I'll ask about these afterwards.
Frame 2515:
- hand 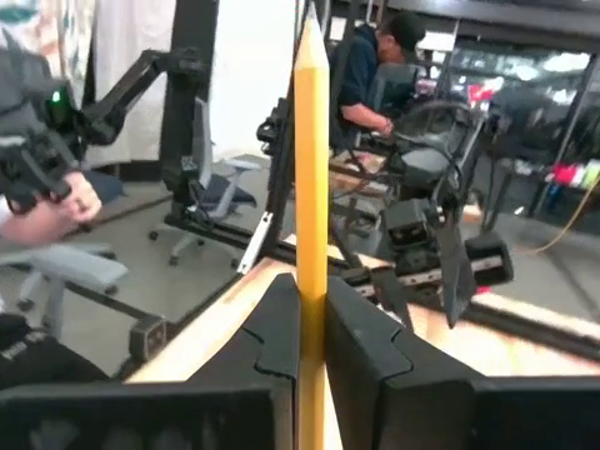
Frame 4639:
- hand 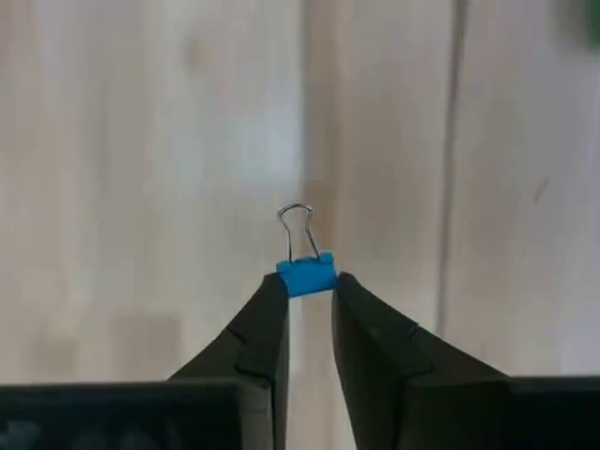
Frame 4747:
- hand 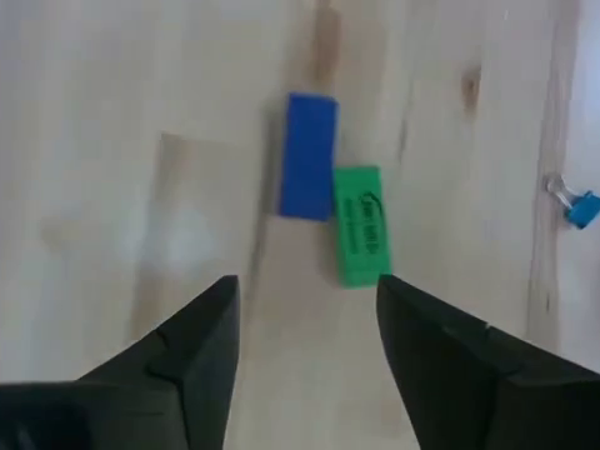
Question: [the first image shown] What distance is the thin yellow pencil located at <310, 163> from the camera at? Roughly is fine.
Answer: Around 9 centimetres.

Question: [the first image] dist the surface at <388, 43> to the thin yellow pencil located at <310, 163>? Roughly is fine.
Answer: Around 240 centimetres.

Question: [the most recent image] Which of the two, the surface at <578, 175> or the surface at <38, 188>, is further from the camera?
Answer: The surface at <578, 175>.

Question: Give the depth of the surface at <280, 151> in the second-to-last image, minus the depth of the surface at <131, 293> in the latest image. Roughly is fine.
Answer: -3 centimetres.

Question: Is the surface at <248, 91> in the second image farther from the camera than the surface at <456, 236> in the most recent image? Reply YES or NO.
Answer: NO.

